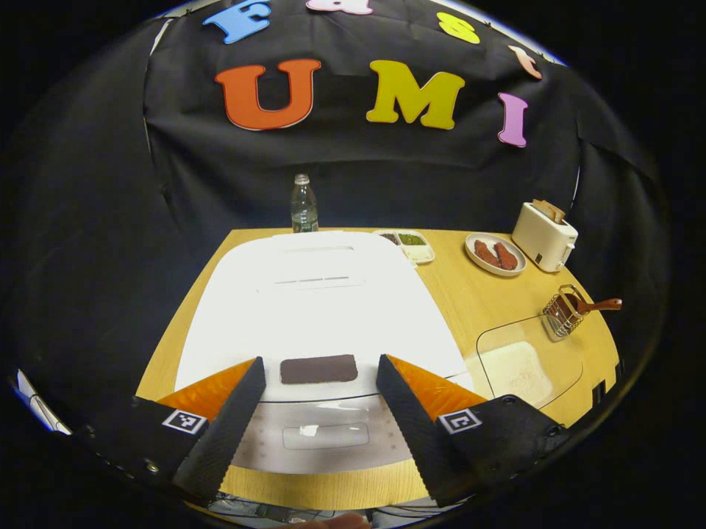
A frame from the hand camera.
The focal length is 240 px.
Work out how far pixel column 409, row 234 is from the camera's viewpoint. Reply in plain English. Depth: 70.6 cm.
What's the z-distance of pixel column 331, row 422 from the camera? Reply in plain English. Approximately 12.3 cm.
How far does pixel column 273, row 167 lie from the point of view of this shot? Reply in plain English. About 68.9 cm from the camera.
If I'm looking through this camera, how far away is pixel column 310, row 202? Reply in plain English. The depth is 51.8 cm.
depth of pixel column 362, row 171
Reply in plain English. Around 76.0 cm.
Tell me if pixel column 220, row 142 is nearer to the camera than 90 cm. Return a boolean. true
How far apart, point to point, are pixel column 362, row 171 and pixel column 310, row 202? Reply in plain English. Somewhere around 34.4 cm.
